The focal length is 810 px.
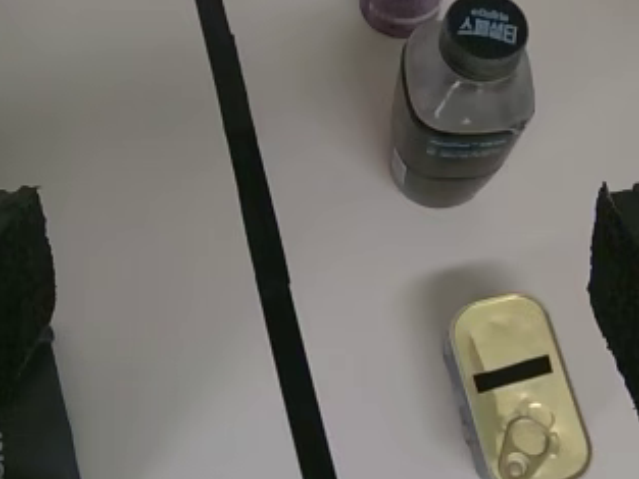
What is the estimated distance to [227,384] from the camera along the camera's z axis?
0.469 meters

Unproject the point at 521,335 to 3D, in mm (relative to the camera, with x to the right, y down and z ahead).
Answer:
(109, 51, 431)

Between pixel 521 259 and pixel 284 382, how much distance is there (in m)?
0.161

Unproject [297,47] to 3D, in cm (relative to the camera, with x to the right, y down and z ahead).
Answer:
(-1.5, -13.0, 53.7)

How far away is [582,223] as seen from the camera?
0.500 metres

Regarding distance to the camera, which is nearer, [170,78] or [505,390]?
[505,390]

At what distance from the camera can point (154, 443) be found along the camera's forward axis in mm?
460

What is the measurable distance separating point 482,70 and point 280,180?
0.184 meters

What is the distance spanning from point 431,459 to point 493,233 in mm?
140

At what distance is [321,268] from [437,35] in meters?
0.169

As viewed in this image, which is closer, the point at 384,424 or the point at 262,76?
the point at 384,424

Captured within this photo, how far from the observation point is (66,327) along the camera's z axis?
479mm

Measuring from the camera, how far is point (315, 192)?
1.659 ft

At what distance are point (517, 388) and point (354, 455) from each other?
0.100 metres

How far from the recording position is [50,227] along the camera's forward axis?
1.634ft

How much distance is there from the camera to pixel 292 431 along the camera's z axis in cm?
46.2

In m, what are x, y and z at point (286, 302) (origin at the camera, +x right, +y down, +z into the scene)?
(-0.019, 0.037, 0.484)

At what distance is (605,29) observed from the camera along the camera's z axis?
21.42 inches

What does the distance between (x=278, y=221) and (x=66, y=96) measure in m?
0.163

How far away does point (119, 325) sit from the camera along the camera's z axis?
480 mm
